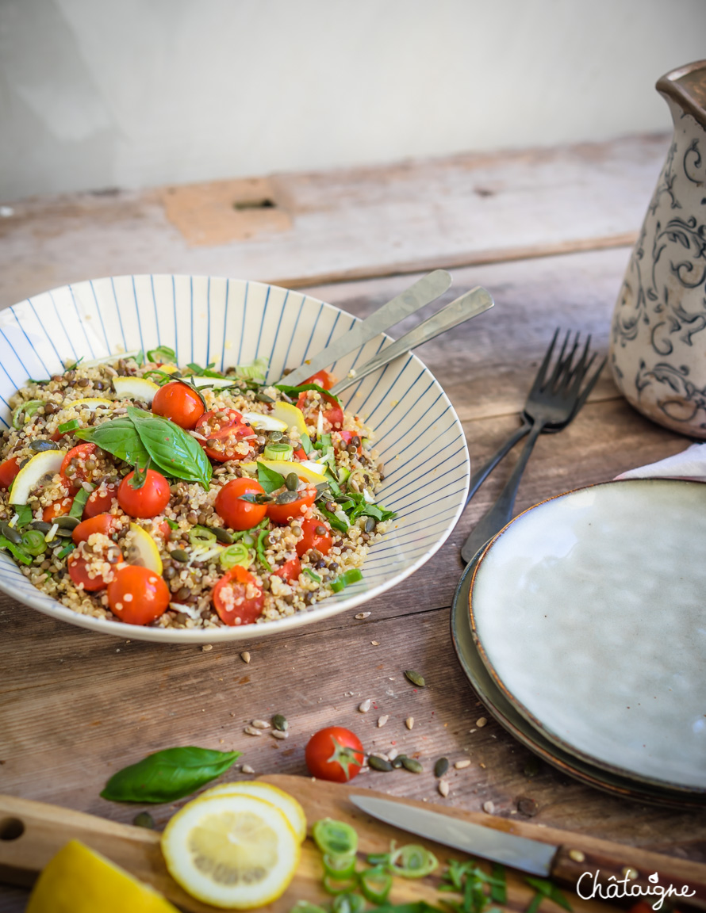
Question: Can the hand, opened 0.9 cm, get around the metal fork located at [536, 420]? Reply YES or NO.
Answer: NO

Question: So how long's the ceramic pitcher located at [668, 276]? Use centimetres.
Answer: Approximately 19.6 cm.

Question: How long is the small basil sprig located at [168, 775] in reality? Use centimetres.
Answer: Estimated 6.1 cm.

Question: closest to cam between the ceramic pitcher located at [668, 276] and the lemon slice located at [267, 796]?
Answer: The lemon slice is the nearer one.

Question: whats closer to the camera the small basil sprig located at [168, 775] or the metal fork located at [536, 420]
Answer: The small basil sprig is in front.

